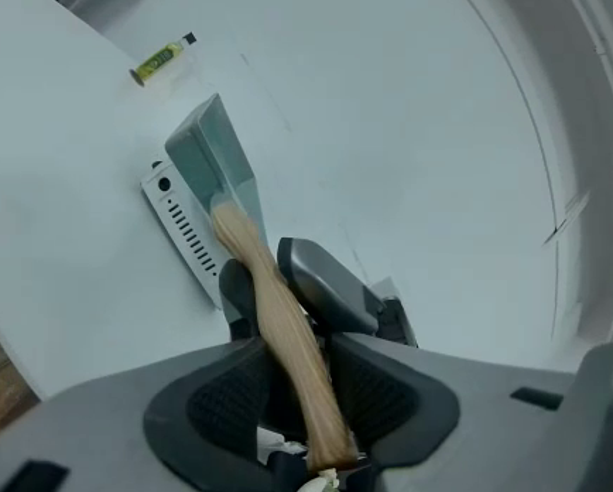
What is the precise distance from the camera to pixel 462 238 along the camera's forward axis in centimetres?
71.2

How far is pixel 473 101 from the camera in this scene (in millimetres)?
616

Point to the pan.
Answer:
[212, 163]

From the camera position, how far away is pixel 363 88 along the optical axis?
58.8 centimetres

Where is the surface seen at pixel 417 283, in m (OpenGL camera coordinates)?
(0.400, -0.138, -0.728)

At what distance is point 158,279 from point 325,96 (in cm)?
67.0

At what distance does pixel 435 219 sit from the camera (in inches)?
27.13

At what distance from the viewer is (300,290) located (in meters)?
0.11

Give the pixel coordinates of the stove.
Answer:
[175, 229]

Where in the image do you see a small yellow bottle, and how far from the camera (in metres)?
(164, 58), 0.453 metres

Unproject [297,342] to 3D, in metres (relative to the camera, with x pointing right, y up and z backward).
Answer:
(-0.004, -0.049, -0.103)

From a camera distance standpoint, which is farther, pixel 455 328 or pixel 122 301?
pixel 455 328

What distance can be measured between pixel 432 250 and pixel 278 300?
0.76m

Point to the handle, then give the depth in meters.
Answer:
[284, 327], 0.104 meters

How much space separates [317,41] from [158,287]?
83.6cm

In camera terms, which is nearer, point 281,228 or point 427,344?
point 281,228

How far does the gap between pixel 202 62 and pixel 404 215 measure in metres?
0.86

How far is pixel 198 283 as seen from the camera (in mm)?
361

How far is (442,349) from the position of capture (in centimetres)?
80.8

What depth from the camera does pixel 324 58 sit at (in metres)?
0.56

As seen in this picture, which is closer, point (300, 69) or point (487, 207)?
point (300, 69)
